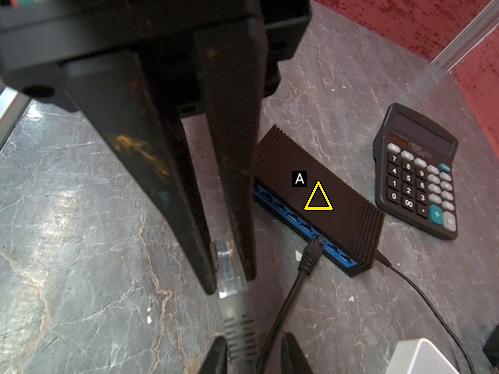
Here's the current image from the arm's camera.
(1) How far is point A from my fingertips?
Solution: Distance from the claw tips to point A is estimated at 16.2 centimetres.
